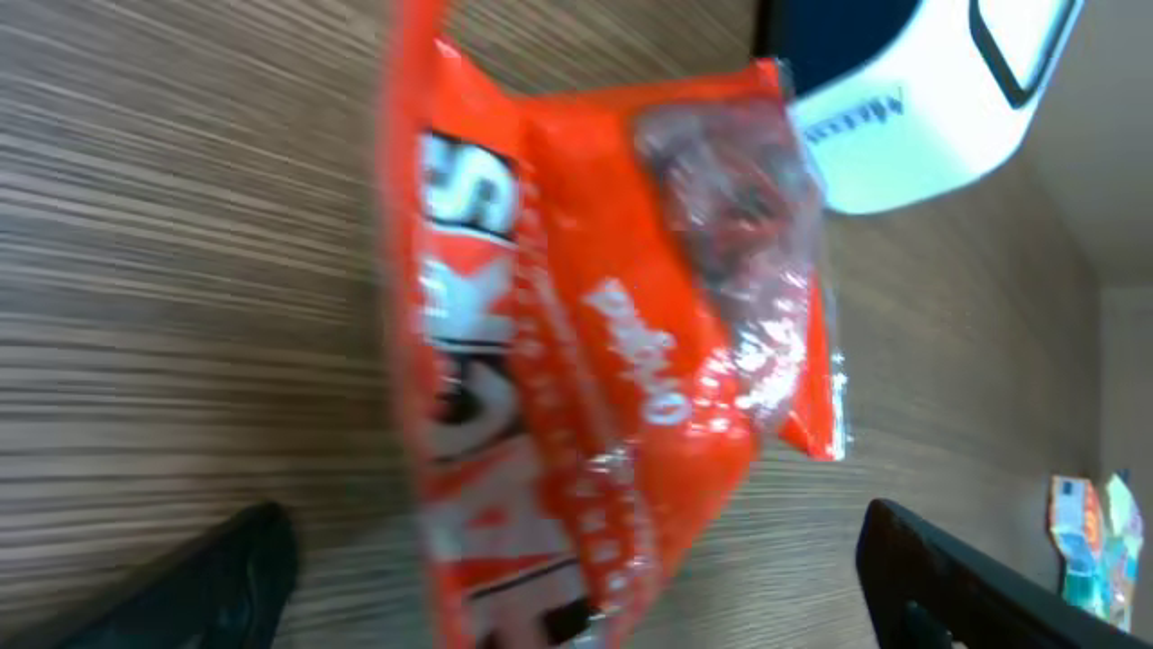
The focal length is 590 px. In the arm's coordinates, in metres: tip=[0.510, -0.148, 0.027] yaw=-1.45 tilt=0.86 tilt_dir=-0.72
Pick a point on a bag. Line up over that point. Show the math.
Bag: pixel (595, 343)
Where the gripper would land: (571, 532)
Error right in the image: about 0.000 m
Error up in the image: about 0.030 m
Image right, in the arm's axes = (cos(yaw), sin(yaw)) = (cos(-1.45), sin(-1.45)) = (0.121, -0.993)
Image up, in the arm's axes = (-sin(yaw), cos(yaw)) = (0.993, 0.121)
Move = error right * image right + error up * image up = 0.000 * (0.121, -0.993) + 0.030 * (0.993, 0.121) = (0.030, 0.004) m
Goal = tip + move = (0.510, -0.148) + (0.030, 0.004) = (0.540, -0.144) m
Distance to move = sqrt(0.030^2 + 0.004^2) = 0.030 m
Already lined up (within 0.02 m)? 0.030 >= 0.02, so no
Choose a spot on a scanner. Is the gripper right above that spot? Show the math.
Scanner: pixel (919, 109)
Where the gripper would land: (571, 532)
Error right in the image: about 0.116 m
Error up in the image: about 0.101 m
Image right, in the arm's axes = (cos(yaw), sin(yaw)) = (cos(-1.45), sin(-1.45)) = (0.121, -0.993)
Image up, in the arm's axes = (-sin(yaw), cos(yaw)) = (0.993, 0.121)
Move = error right * image right + error up * image up = 0.116 * (0.121, -0.993) + 0.101 * (0.993, 0.121) = (0.114, -0.103) m
Goal = tip + move = (0.510, -0.148) + (0.114, -0.103) = (0.624, -0.251) m
Distance to move = sqrt(0.114^2 + (-0.103)^2) = 0.154 m
Lined up (within 0.02 m)? 0.154 >= 0.02, so no
